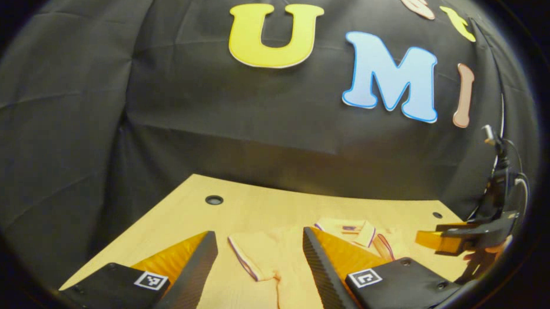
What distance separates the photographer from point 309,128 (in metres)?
0.61

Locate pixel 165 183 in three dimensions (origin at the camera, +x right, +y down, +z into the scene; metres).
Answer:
(-0.486, 0.155, 0.736)

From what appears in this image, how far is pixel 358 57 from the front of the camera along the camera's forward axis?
51.8 cm

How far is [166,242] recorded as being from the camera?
33.0cm

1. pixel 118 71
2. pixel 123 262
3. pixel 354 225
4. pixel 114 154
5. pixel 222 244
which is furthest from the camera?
pixel 114 154

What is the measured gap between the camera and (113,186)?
666mm

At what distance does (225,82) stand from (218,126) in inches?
7.21

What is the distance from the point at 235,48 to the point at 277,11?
25.0 centimetres

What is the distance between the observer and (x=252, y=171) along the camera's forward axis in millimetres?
679

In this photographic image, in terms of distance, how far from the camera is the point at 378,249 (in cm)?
37.1

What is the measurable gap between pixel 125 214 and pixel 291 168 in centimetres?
92.1

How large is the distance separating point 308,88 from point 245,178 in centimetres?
42.6

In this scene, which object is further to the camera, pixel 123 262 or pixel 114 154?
pixel 114 154

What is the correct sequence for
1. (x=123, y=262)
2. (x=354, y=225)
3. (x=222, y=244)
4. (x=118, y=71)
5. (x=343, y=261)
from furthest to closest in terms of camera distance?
(x=118, y=71)
(x=354, y=225)
(x=222, y=244)
(x=123, y=262)
(x=343, y=261)

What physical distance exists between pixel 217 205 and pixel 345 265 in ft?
1.62

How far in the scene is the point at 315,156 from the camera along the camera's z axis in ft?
2.08

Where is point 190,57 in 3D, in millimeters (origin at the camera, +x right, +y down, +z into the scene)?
(-326, -435, 596)

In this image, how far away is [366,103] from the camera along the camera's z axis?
55.8cm

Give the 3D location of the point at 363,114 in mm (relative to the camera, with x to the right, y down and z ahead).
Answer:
(300, -150, 576)

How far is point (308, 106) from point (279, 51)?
246 millimetres

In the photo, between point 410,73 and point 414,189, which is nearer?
point 410,73

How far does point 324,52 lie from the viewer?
54.3 cm

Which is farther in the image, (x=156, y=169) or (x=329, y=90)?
(x=156, y=169)
